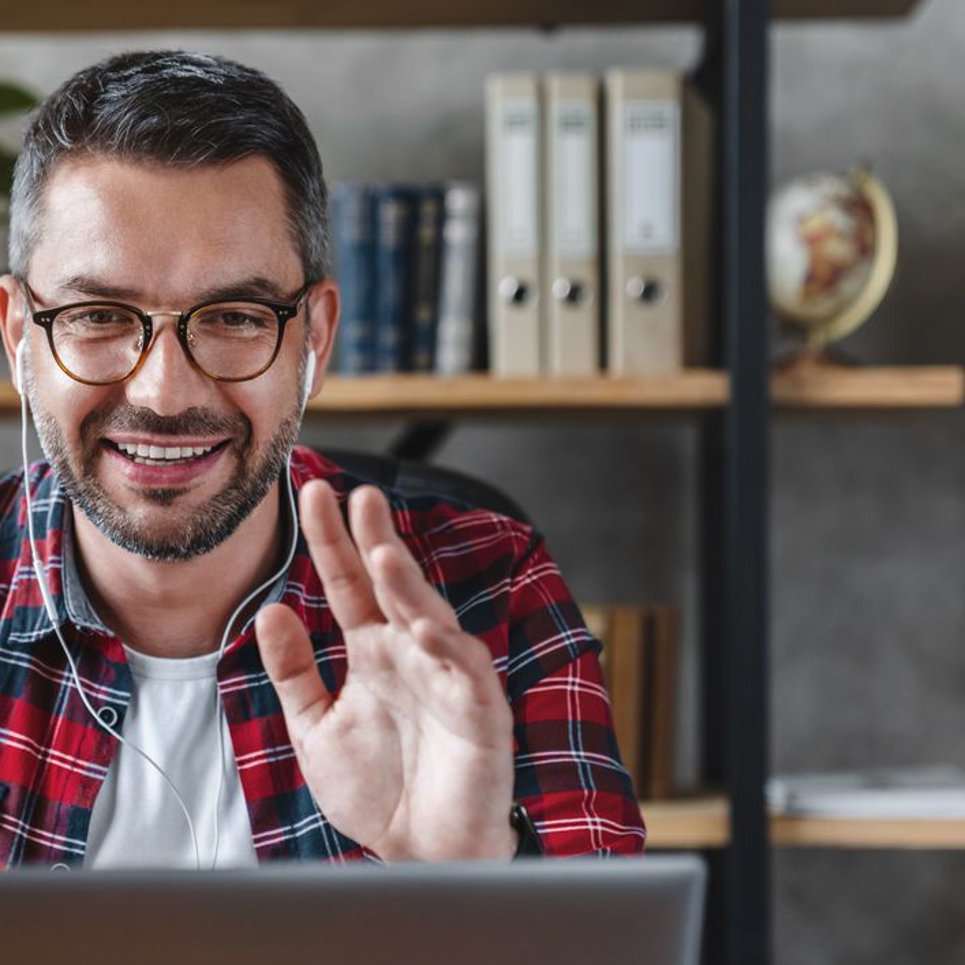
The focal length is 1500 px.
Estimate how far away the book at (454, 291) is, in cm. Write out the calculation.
Edges: (463, 182), (456, 376)
Physical size ≈ 23.0 cm
Apparent size = √((463 − 456)² + (376 − 182)²) = 194 px
Depth = focal length × physical size / apparent size = 1500 × 23.0 / 194 = 177.8 cm
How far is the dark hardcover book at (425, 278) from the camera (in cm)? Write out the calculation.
Edges: (430, 185), (421, 373)
Physical size ≈ 22.4 cm
Apparent size = √((430 − 421)² + (373 − 185)²) = 188 px
Depth = focal length × physical size / apparent size = 1500 × 22.4 / 188 = 178.7 cm
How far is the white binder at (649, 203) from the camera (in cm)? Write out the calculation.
Edges: (643, 69), (643, 375)
Physical size ≈ 35.2 cm
Apparent size = 375 − 69 = 306 px
Depth = focal length × physical size / apparent size = 1500 × 35.2 / 306 = 172.5 cm
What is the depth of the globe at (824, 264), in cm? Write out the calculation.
Edges: (816, 172), (815, 358)
Physical size ≈ 21.8 cm
Apparent size = √((816 − 815)² + (358 − 172)²) = 186 px
Depth = focal length × physical size / apparent size = 1500 × 21.8 / 186 = 175.8 cm
